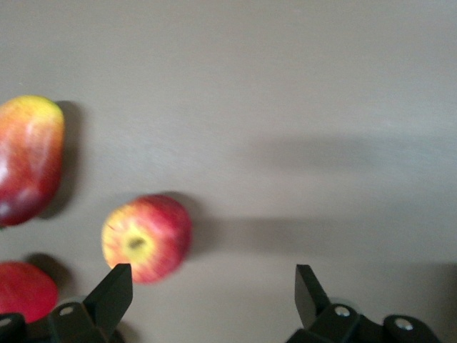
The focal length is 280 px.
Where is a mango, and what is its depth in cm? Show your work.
Pixel: (26, 158)
Edges: (32, 96), (32, 217)
Size in the image = 217 - 96 = 121 px
Physical size ≈ 10.5 cm
Distance from the camera = focal length × physical size / size in the image = 280 × 10.5 / 121 = 24.3 cm
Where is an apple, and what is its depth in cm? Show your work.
Pixel: (147, 238)
Edges: (105, 260), (190, 218)
Size in the image = √((190 - 105)² + (260 - 218)²) = 95 px
Physical size ≈ 7.3 cm
Distance from the camera = focal length × physical size / size in the image = 280 × 7.3 / 95 = 21.5 cm
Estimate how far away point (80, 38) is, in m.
0.264
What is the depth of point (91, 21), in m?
0.262
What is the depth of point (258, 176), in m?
0.260
